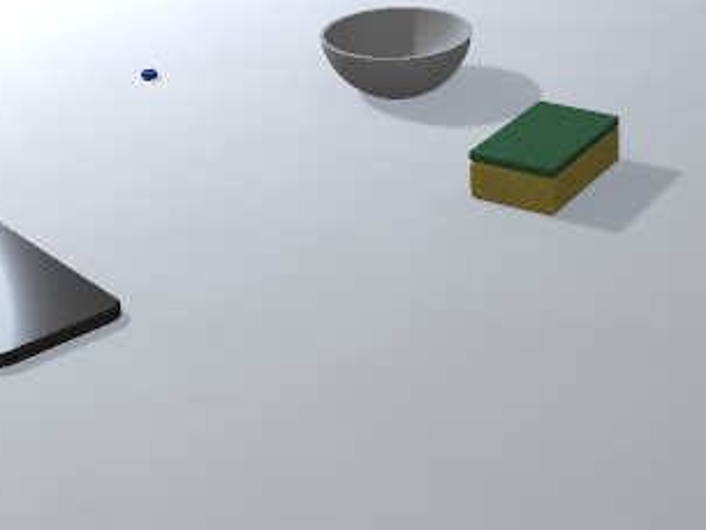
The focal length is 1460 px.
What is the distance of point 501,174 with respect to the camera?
2.800 ft

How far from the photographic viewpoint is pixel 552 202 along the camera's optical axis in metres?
0.84

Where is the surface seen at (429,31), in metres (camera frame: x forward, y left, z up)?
(1.057, -0.056, 0.167)

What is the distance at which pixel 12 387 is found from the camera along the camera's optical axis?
72.7cm

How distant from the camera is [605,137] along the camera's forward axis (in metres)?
0.88

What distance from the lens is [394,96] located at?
100.3 centimetres

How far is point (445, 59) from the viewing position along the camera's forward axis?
0.98 meters

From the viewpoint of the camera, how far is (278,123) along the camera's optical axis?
992mm

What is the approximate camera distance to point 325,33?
102.5cm

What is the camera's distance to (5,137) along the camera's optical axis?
99.9 cm
